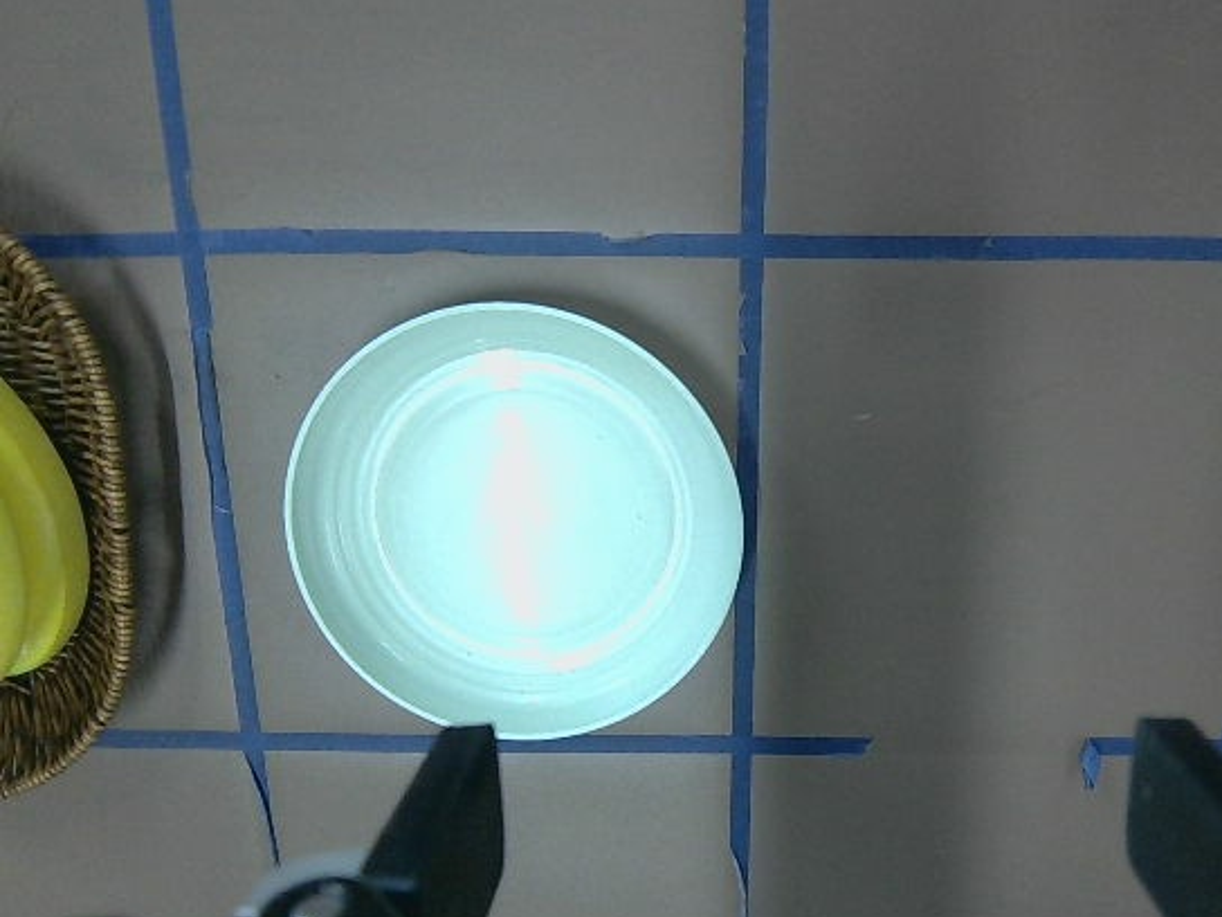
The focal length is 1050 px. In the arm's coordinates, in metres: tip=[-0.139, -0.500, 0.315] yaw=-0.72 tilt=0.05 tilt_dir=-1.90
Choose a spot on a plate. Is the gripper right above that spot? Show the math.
Plate: pixel (517, 522)
Spot straight below the gripper: (764, 403)
Gap right in the picture ≈ -0.111 m
Gap up in the picture ≈ -0.051 m
Picture right, in the arm's axes = (cos(yaw), sin(yaw)) = (cos(-0.72), sin(-0.72)) = (0.752, -0.659)
Picture up, in the arm's axes = (-sin(yaw), cos(yaw)) = (0.659, 0.752)
Move = gap right × picture right + gap up × picture up = -0.111 × (0.752, -0.659) + (-0.051) × (0.659, 0.752) = (-0.117, 0.035) m
Goal = tip + move = (-0.139, -0.500) + (-0.117, 0.035) = (-0.256, -0.465) m
Length of the move = √((-0.117)² + 0.035²) = 0.122 m
Lined up (within 0.02 m)? 0.122 ≥ 0.02, so no
